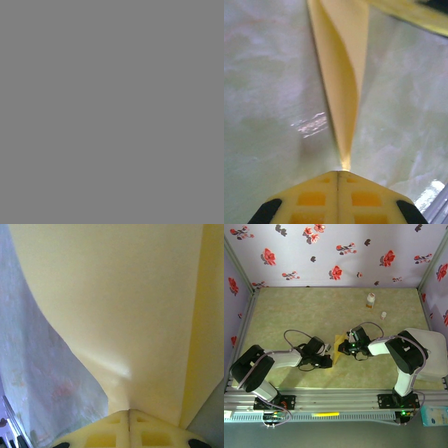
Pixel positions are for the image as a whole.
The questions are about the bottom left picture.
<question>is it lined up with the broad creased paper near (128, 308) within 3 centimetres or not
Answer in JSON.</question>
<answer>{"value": false}</answer>
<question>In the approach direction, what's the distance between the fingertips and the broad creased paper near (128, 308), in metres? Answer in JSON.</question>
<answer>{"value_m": 0.01}</answer>
